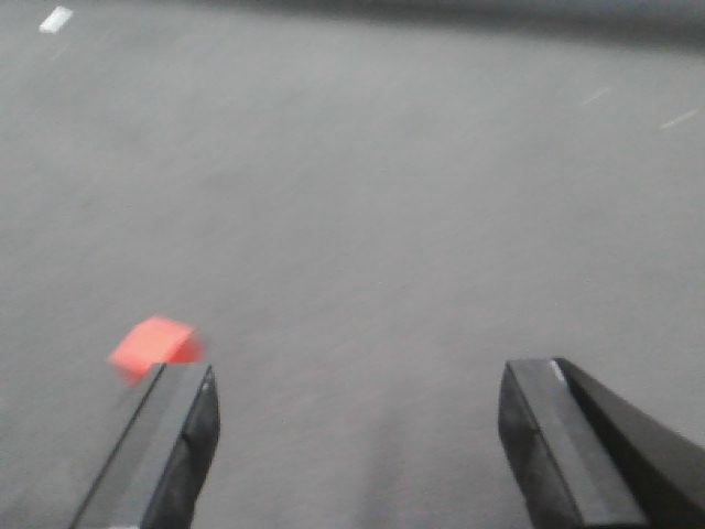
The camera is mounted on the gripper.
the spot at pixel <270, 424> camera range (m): 0.37
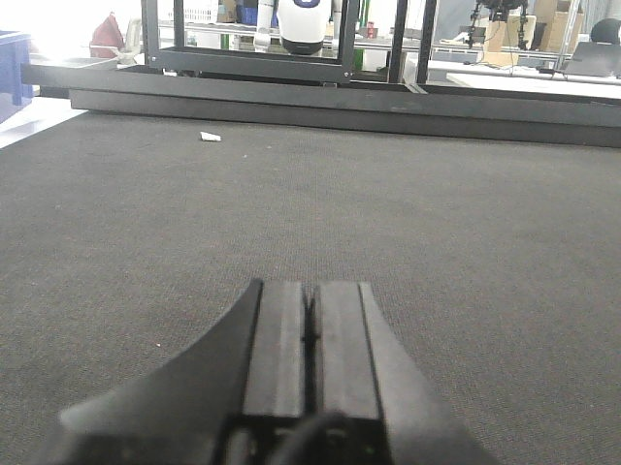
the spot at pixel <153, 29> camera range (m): 1.54
